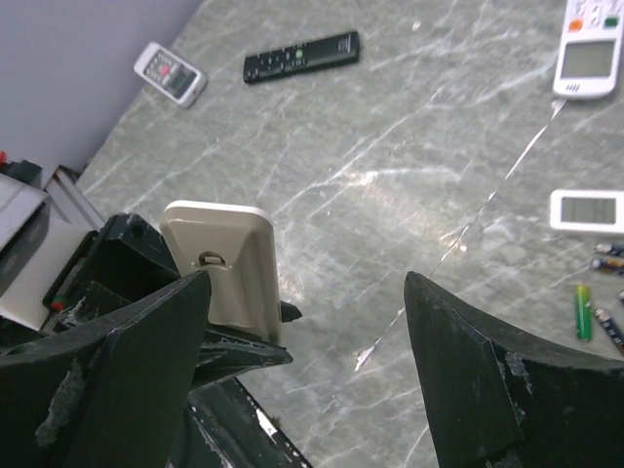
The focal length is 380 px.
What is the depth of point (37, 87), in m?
0.518
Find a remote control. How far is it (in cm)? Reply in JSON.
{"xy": [334, 51], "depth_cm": 44.7}
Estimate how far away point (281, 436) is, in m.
0.385
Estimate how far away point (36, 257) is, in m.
0.188
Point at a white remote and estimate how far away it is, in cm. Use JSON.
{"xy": [172, 75], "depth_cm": 53.9}
